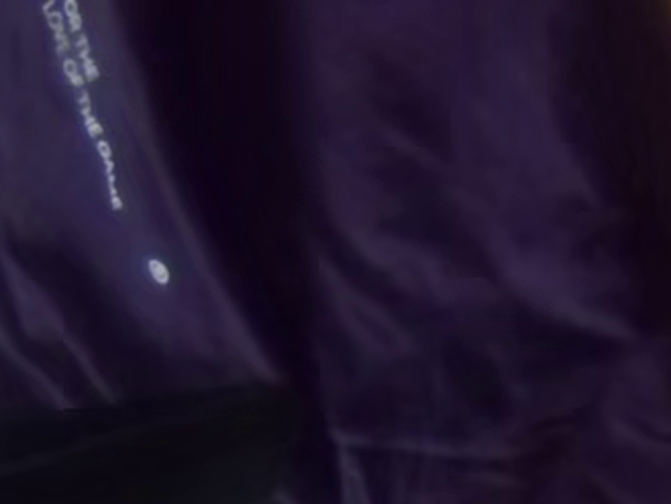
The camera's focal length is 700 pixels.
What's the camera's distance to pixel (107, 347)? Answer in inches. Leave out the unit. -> 11.4
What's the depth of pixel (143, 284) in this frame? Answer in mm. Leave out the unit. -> 264
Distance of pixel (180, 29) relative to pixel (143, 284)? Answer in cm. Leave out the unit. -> 10.5
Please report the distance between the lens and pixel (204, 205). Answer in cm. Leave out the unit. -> 21.5
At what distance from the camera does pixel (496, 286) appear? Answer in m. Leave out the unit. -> 0.176
